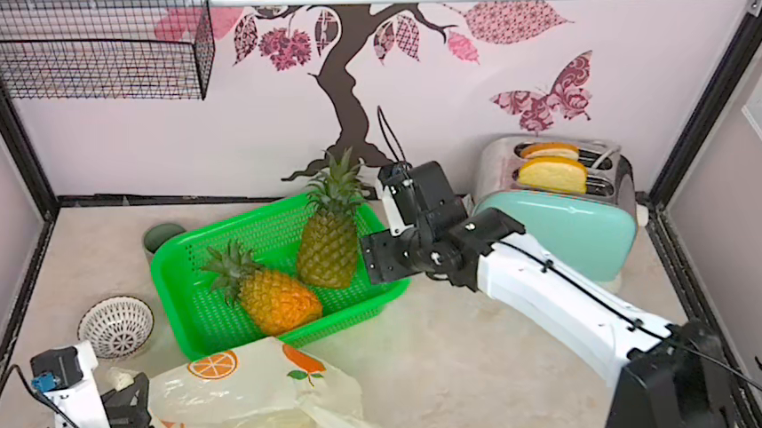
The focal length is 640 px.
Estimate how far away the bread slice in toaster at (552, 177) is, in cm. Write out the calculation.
Edge pixels: (518, 177), (587, 177)
True size ~ 10.3 cm
Size in the image = 587 - 518 = 69 px
Depth = focal length * true size / size in the image = 640 * 10.3 / 69 = 95.5 cm
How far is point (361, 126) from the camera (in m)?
1.166
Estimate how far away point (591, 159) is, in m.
1.039
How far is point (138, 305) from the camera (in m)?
1.017
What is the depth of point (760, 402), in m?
1.010
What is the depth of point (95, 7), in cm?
93.6
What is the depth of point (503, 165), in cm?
105.5
